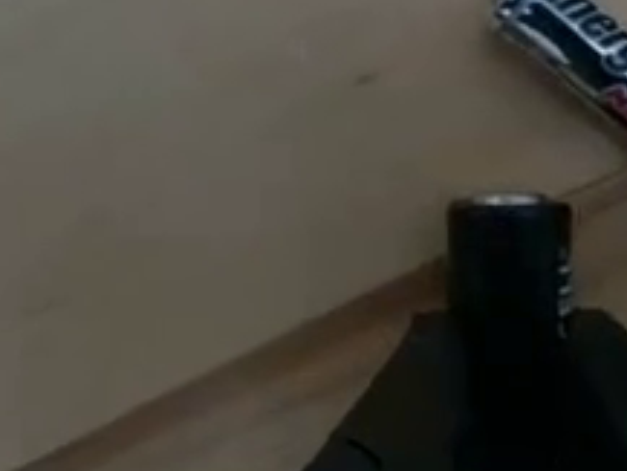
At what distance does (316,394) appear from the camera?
118mm

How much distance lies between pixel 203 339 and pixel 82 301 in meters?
0.016

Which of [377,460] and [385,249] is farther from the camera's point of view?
[385,249]

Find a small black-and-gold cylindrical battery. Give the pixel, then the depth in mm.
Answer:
(509, 365), 101 mm

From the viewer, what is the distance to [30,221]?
4.67 inches

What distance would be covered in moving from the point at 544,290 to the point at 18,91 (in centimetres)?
6.7

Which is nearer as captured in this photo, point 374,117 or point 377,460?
point 377,460

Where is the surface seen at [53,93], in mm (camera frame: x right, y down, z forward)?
(-31, -17, 116)

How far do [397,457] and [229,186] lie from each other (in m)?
0.053

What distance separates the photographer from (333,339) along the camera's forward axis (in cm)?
11.7

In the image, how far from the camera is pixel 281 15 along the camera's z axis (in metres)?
0.112

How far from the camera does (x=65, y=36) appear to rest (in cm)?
11.5

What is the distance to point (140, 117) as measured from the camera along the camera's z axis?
116mm

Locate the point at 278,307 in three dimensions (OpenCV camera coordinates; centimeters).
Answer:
(-0.4, 0.9, 11.7)

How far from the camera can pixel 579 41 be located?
10.1 centimetres

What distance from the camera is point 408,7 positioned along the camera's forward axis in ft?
0.363

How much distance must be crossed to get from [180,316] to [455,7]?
0.166 feet

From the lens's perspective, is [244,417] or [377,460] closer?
[377,460]
